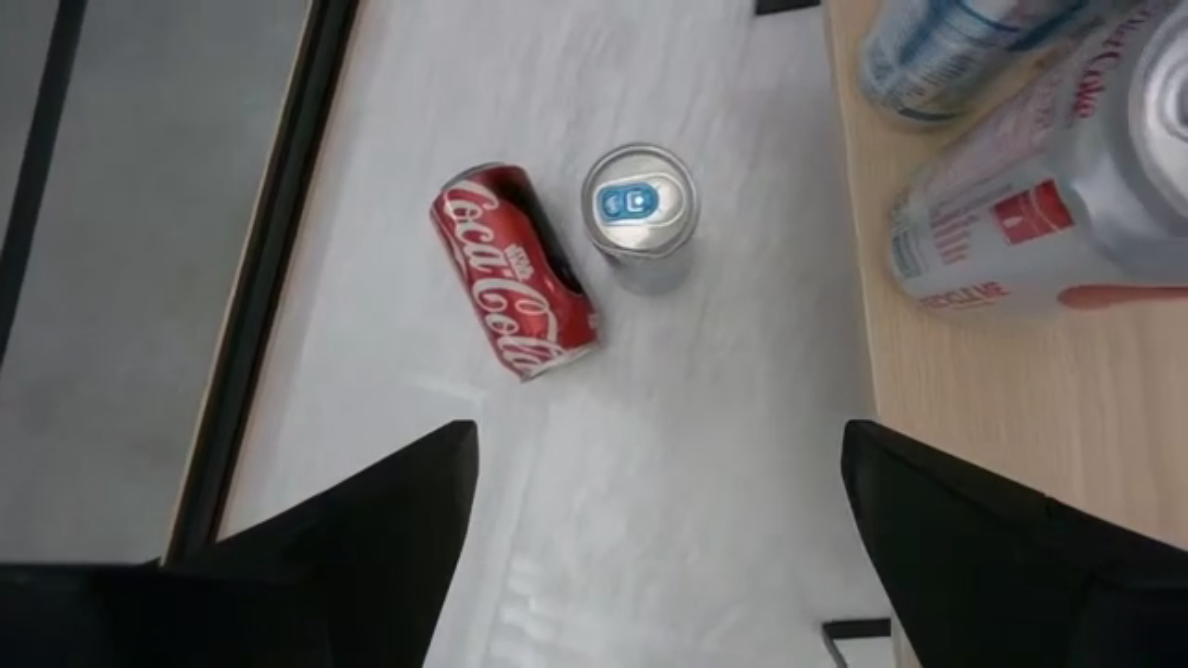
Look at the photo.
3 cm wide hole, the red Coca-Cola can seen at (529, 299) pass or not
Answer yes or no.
No
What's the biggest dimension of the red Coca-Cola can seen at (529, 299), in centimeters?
About 12 cm
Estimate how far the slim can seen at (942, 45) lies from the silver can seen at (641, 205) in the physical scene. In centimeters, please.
About 12 cm
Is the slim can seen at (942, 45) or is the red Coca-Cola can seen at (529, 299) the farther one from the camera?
The red Coca-Cola can
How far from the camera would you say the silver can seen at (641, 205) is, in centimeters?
About 26 cm
